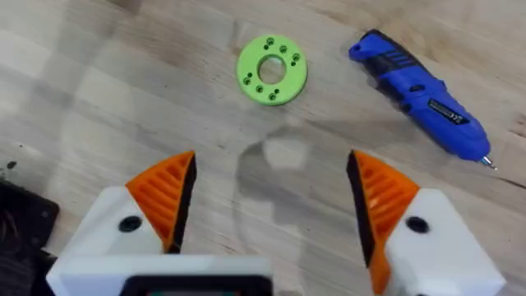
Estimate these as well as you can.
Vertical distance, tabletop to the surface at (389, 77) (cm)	3.9
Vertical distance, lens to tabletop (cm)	40.2
